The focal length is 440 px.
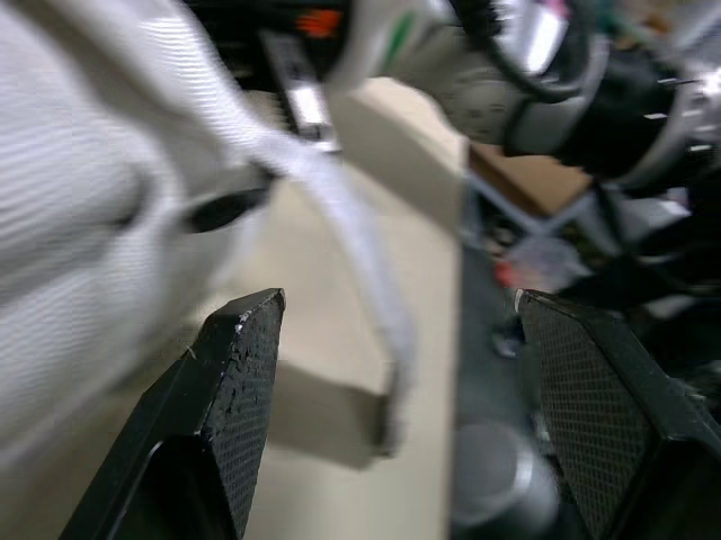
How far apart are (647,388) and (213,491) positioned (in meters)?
0.064

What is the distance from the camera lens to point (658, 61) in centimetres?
20.2

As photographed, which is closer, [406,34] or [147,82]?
[147,82]

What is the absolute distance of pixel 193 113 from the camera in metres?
0.080

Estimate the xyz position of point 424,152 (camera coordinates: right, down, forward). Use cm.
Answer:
(4.6, -8.5, 32.1)

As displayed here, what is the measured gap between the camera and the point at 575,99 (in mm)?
200

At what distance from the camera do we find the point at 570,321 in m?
0.081

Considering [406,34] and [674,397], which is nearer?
[674,397]

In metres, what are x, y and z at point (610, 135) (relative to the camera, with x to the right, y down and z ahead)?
(0.119, -0.064, 0.210)

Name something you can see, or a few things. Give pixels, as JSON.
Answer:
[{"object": "loose white strap", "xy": [372, 258]}]

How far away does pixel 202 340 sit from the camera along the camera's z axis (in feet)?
0.237

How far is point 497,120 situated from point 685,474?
0.186 meters

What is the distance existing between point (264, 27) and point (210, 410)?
10.7 centimetres

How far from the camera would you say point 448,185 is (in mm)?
310

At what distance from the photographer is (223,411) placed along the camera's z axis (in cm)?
6.5

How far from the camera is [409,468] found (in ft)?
0.532

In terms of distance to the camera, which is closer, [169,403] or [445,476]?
[169,403]
